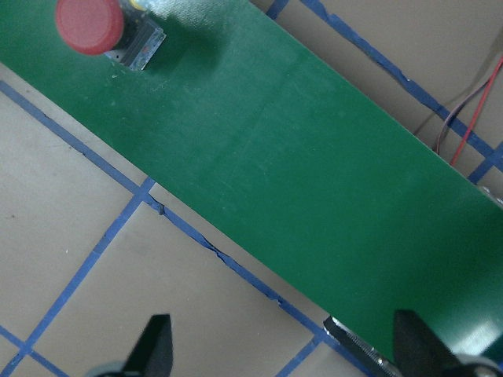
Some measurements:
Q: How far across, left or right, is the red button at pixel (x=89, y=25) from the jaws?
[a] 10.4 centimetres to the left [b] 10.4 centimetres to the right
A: a
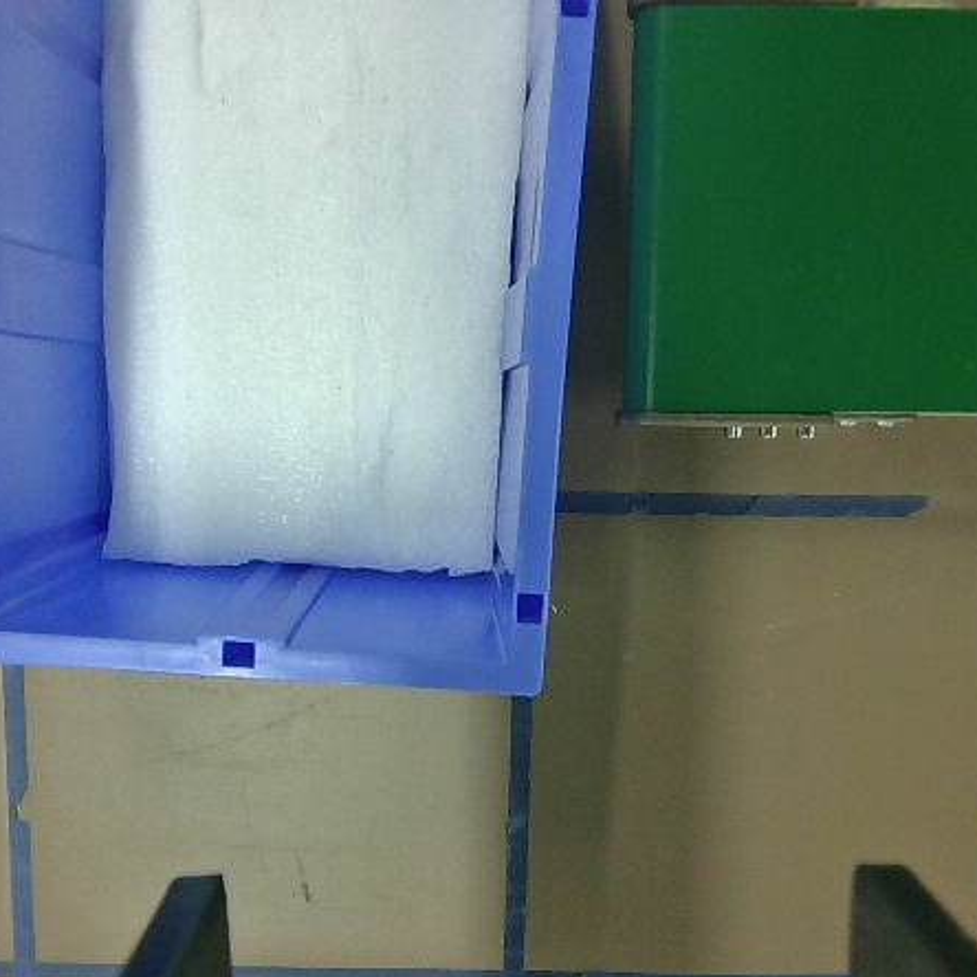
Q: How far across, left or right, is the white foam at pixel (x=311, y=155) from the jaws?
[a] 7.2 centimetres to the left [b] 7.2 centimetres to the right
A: a
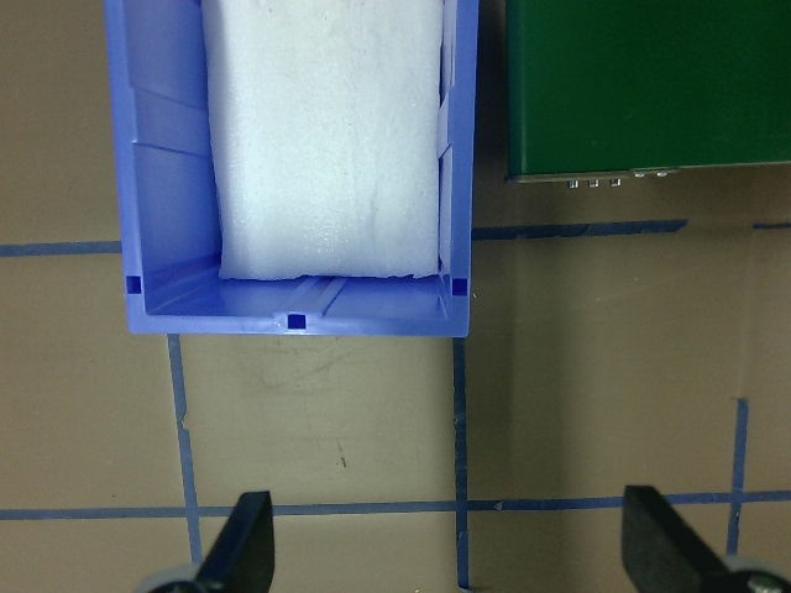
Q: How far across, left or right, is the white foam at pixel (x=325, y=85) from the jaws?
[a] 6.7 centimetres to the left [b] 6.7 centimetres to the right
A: a
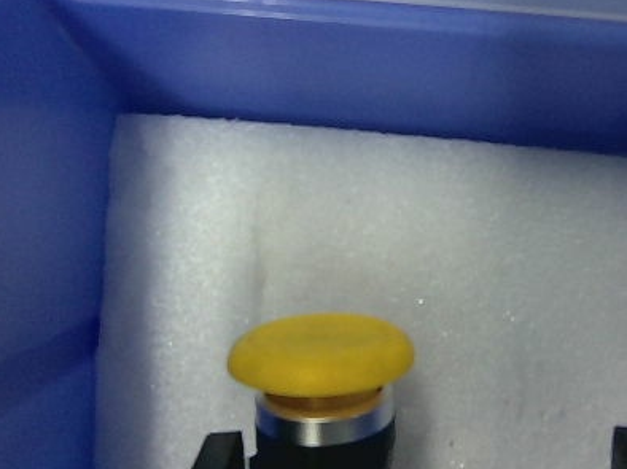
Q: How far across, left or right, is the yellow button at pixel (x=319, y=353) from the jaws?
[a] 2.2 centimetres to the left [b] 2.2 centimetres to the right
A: a
